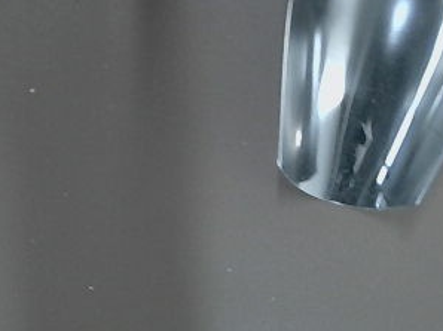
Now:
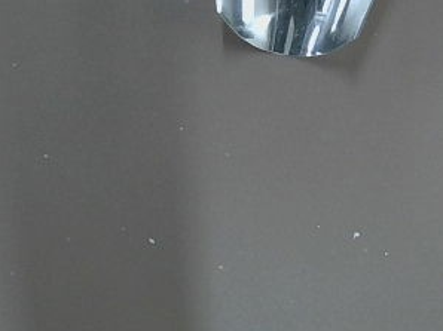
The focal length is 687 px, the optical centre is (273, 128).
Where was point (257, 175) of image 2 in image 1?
[304, 323]
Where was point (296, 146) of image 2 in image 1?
[344, 296]
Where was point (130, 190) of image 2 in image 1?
[174, 329]
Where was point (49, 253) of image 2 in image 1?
out of view
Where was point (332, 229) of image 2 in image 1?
out of view
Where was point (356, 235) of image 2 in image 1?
out of view
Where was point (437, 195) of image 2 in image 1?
out of view
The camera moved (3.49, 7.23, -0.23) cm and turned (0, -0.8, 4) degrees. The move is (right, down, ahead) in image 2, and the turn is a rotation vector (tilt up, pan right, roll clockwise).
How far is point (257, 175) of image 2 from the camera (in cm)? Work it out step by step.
Same point in image 1: (304, 323)
Lens distortion: small
Corrected for the turn = (304, 323) rotated by (0, 0.8, -4) degrees = (327, 320)
Disparity in y = 320 - 175 = 145 px
Pixels from centre = 320 - 128 = 192 px
Depth = (focal length * move down - pixels from centre * move ahead) / disparity = (687 * 7.23 - 192 * (-0.23)) / 145 = (4967.01 - (-44.16)) / 145 = 5011.17 / 145 = 34.6 cm
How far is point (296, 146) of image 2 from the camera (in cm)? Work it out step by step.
Same point in image 1: (344, 296)
Lens distortion: small
Corrected for the turn = (344, 296) rotated by (0, 0.8, -4) degrees = (365, 291)
Disparity in y = 291 - 146 = 145 px
Pixels from centre = 291 - 128 = 163 px
Depth = (focal length * move down - pixels from centre * move ahead) / disparity = (687 * 7.23 - 163 * (-0.23)) / 145 = (4967.01 - (-37.49)) / 145 = 5004.5 / 145 = 34.5 cm
